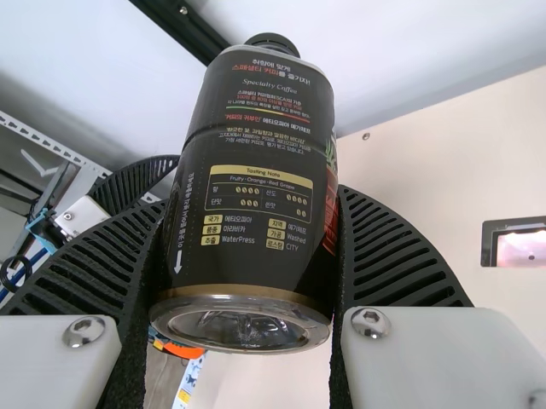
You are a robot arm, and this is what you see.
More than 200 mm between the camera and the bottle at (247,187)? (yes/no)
No

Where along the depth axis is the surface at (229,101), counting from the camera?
109 mm

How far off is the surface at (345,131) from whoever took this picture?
664 mm

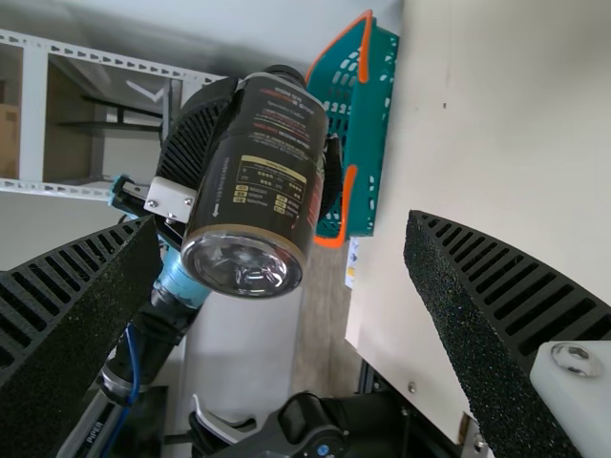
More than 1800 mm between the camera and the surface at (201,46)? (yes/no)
No

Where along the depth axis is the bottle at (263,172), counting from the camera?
173 mm

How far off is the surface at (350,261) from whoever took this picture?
1271 mm

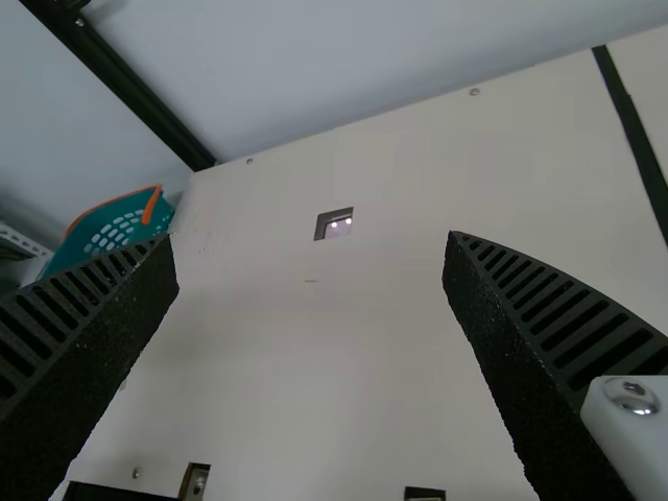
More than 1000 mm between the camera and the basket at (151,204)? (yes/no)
No

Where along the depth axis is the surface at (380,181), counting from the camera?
620 mm

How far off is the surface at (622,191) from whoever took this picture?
438 mm

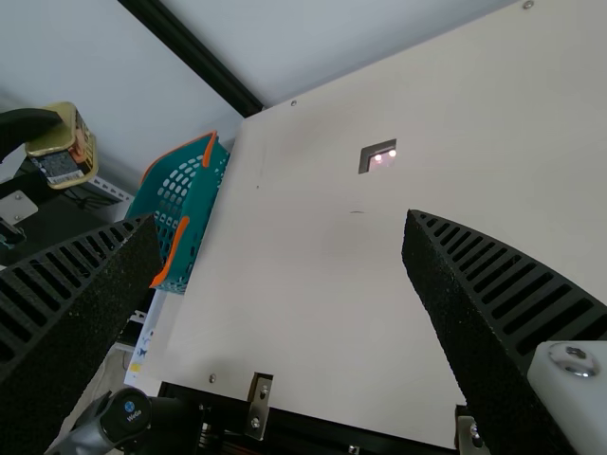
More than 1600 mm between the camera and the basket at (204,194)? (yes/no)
No

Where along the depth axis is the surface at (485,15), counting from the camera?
608 mm

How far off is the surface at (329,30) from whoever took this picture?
699 mm

